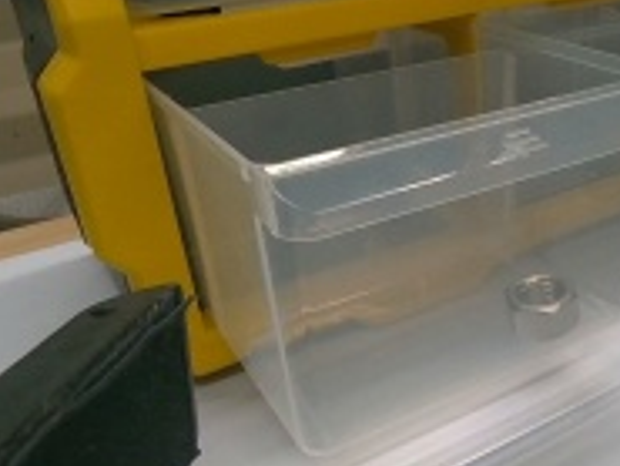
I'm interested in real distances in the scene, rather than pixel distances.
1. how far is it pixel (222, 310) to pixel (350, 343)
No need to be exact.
6 centimeters.
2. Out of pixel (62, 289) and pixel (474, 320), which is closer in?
Pixel (474, 320).
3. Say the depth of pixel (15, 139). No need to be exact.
138 centimeters.
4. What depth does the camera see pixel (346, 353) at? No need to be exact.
19 centimeters.
